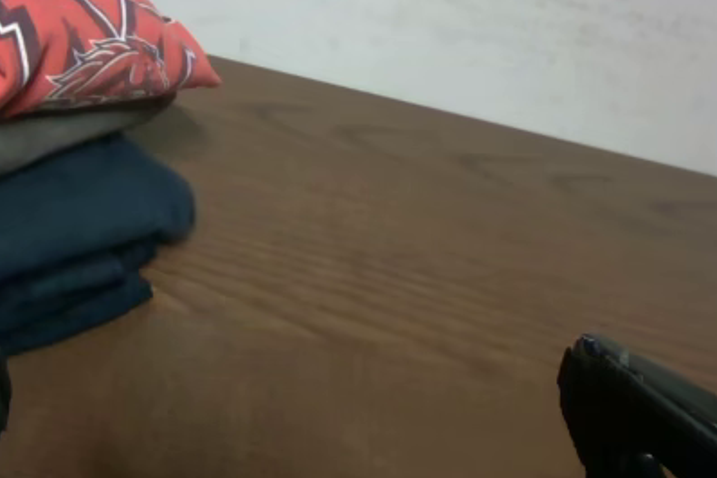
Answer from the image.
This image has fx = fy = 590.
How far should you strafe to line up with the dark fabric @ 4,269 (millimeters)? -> Should be 119 mm left.
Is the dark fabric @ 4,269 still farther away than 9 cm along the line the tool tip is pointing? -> yes
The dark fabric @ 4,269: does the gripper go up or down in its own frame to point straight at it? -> Shift down.
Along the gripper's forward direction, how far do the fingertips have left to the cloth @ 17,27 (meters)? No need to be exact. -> 0.18 m.
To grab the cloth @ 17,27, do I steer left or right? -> The cloth @ 17,27? left.
